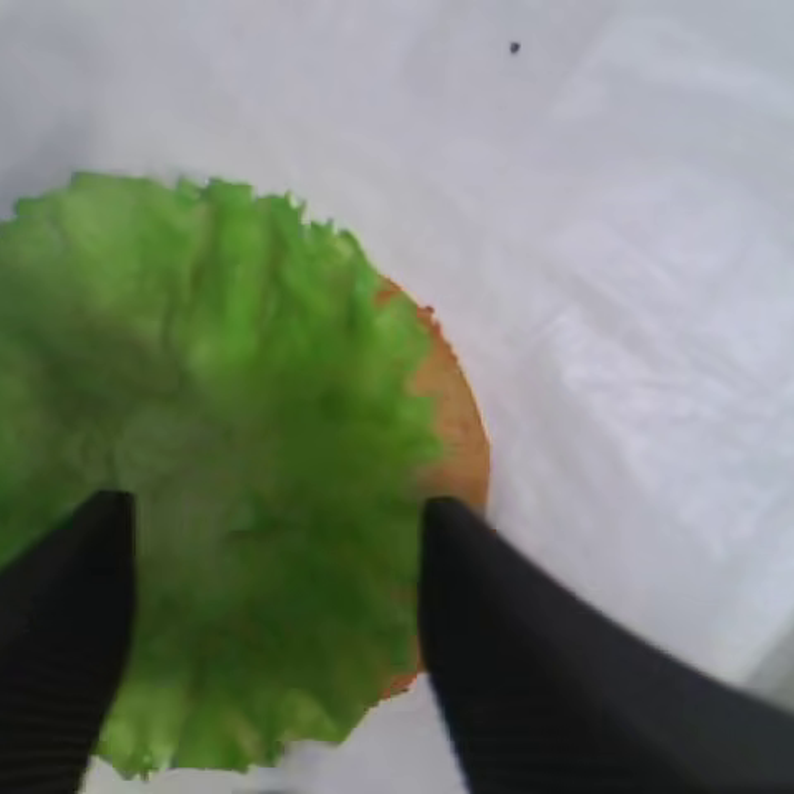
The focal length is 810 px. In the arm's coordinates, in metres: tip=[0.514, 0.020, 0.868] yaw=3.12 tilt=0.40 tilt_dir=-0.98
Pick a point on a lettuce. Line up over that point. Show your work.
Lettuce: pixel (176, 495)
Where the gripper would land: (321, 499)
Gap right in the image ≈ -0.028 m
Gap up in the image ≈ -0.001 m
Image right, in the arm's axes = (cos(yaw), sin(yaw)) = (cos(3.12), sin(3.12)) = (-1.000, 0.022)
Image up, in the arm's axes = (-sin(yaw), cos(yaw)) = (-0.022, -1.000)
Move = gap right × image right + gap up × image up = -0.028 × (-1.000, 0.022) + (-0.001) × (-0.022, -1.000) = (0.028, 0.000) m
New position = tip + move = (0.514, 0.020) + (0.028, 0.000) = (0.542, 0.020) m
Distance to move = √(0.028² + 0.000²) = 0.028 m
Lined up to begin with (within 0.02 m)? 0.028 ≥ 0.02, so no
